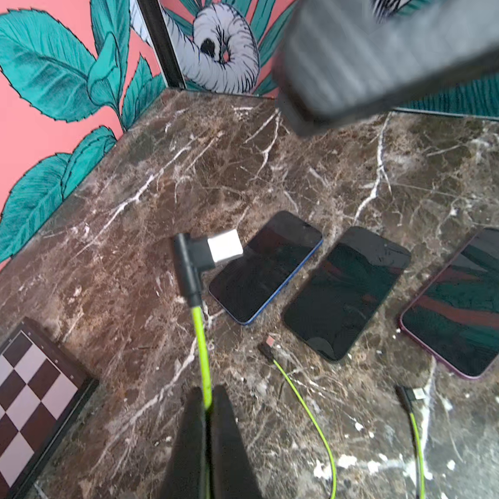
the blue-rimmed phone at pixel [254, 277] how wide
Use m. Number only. 0.069
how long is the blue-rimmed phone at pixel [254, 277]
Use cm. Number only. 14.6
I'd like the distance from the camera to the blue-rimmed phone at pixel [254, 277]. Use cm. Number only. 35.9
